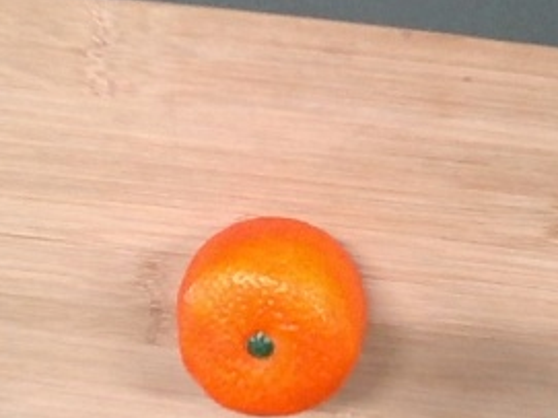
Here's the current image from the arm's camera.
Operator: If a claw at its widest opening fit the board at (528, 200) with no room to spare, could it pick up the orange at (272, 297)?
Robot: yes
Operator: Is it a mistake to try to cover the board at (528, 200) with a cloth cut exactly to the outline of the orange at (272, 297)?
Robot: yes
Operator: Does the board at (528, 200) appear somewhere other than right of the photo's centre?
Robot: no
